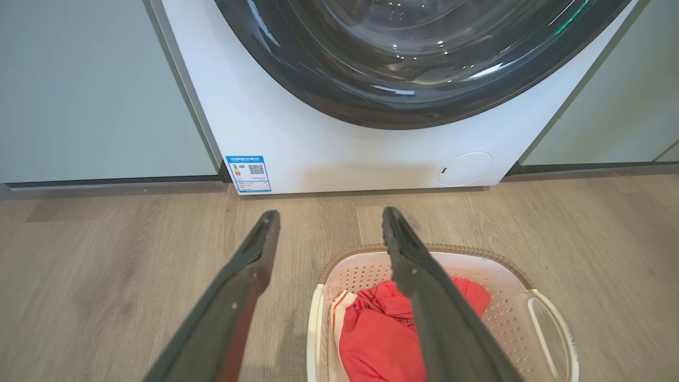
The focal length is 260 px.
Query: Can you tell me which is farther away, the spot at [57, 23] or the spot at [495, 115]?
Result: The spot at [495, 115] is further away.
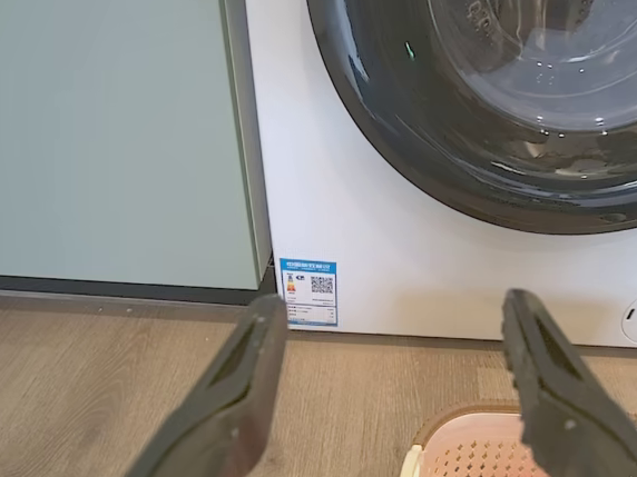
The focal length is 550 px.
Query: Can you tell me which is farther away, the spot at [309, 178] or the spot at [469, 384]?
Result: The spot at [469, 384] is further away.
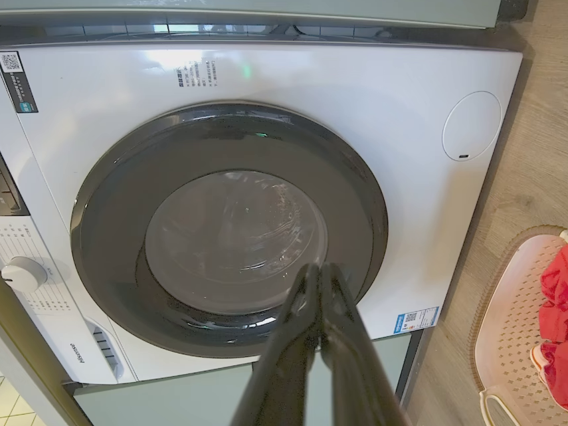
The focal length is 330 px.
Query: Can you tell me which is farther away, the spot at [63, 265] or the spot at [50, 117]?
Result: The spot at [63, 265] is further away.
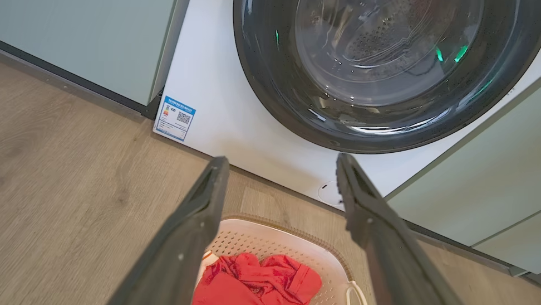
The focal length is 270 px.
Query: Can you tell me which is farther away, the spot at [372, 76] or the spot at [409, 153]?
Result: The spot at [409, 153] is further away.
